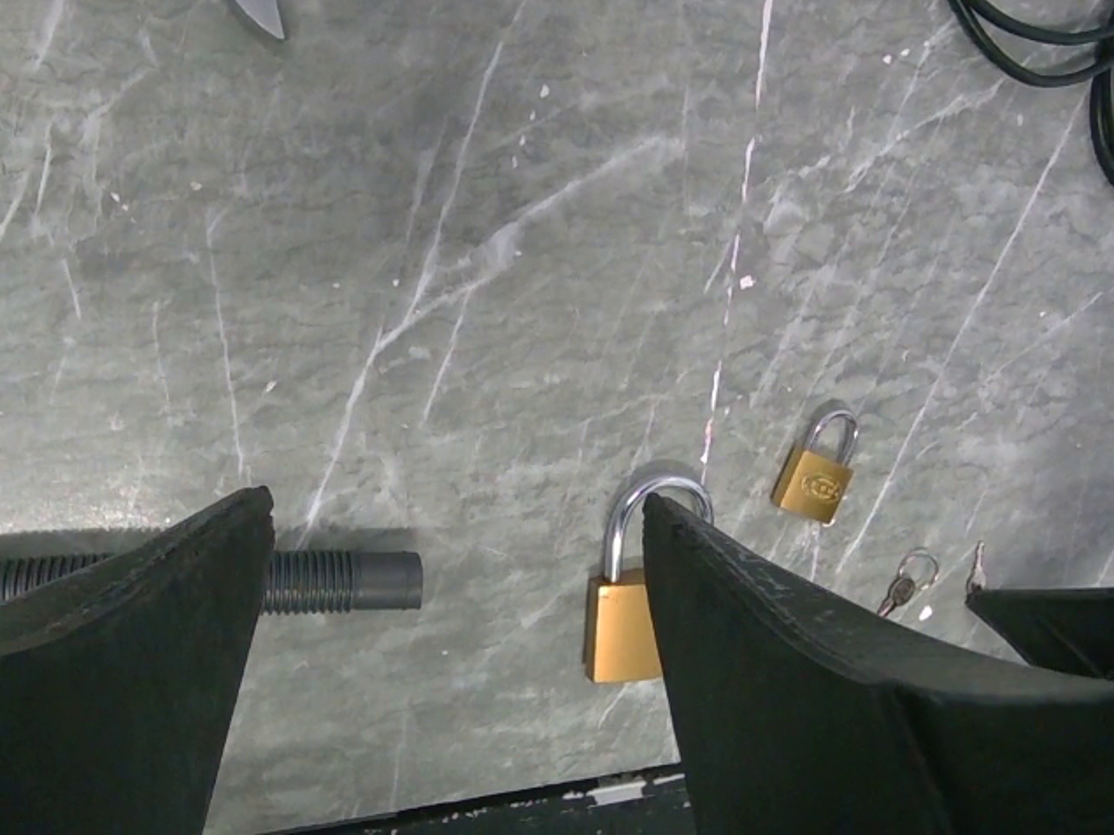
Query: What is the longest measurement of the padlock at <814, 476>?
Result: around 59 millimetres
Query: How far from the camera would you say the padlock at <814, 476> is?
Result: around 377 millimetres
